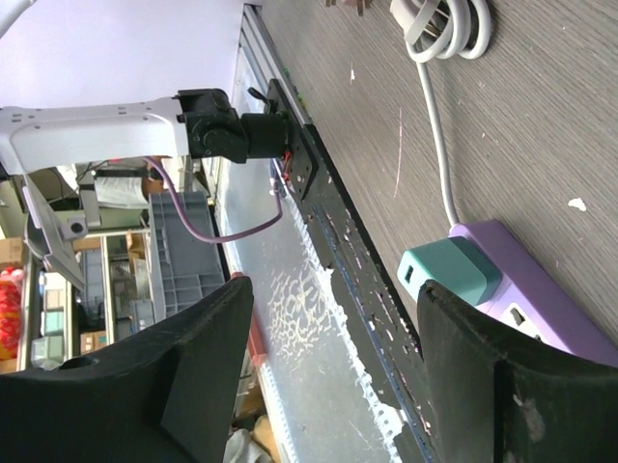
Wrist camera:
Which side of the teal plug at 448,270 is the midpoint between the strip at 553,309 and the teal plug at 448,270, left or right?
right

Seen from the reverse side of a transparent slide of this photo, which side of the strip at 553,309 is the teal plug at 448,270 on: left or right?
right

